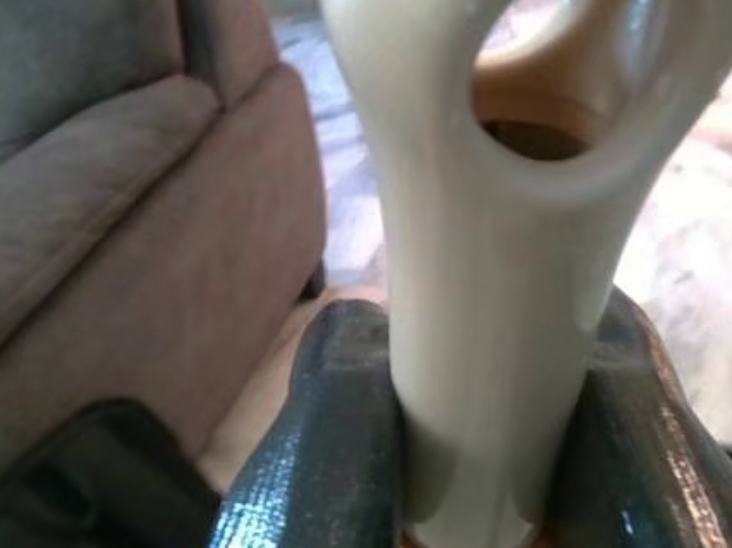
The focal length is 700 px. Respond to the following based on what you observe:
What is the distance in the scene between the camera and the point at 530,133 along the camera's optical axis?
0.06 meters

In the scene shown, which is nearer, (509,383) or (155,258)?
(509,383)

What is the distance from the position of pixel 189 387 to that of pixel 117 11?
49.1 centimetres

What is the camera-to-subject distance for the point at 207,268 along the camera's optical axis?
97.5 cm

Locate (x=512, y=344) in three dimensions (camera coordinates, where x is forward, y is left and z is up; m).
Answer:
(0.063, -0.013, -0.006)

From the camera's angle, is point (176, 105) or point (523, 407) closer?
point (523, 407)

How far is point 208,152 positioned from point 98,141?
15.1 centimetres

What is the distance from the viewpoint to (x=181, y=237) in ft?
3.05

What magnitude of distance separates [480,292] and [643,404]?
0.02m

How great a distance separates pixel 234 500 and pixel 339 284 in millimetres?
1383

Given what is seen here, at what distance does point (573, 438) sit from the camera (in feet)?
0.24

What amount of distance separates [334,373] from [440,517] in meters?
0.02

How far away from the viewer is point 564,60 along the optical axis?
0.07m

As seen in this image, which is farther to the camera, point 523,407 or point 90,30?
point 90,30

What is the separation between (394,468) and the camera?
0.220 ft

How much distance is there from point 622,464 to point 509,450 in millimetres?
13

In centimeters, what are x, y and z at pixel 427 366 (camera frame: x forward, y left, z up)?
(6.8, -0.6, -0.9)

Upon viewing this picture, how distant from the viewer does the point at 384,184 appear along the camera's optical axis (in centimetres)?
6.2

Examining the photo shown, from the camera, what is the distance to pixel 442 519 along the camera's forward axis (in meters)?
0.08

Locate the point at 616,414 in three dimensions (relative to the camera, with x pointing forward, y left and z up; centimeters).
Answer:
(6.7, -2.4, -1.4)

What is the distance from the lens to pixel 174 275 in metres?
0.92
